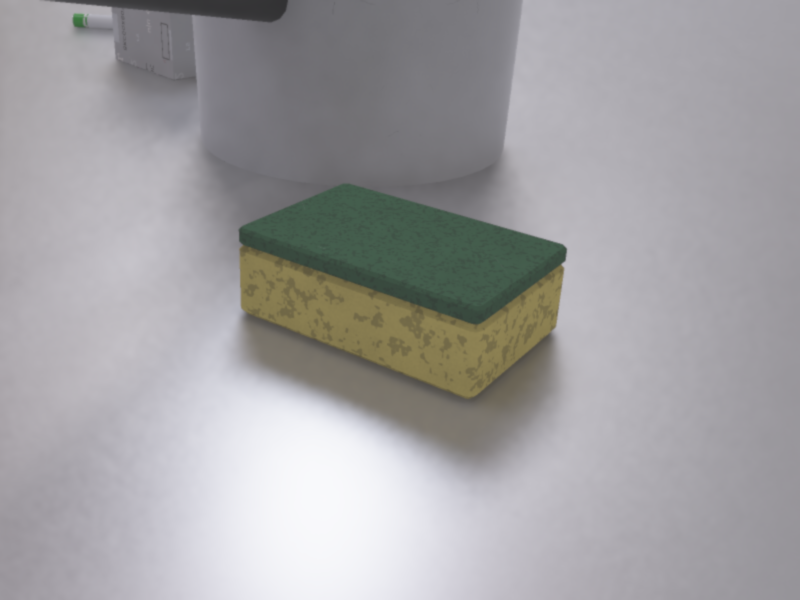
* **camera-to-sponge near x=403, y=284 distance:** 28.0 centimeters
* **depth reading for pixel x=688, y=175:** 48.7 centimeters
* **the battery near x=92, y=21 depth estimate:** 73.4 centimeters
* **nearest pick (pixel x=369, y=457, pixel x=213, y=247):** pixel x=369, y=457
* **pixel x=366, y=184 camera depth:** 44.5 centimeters
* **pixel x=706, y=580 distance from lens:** 21.9 centimeters
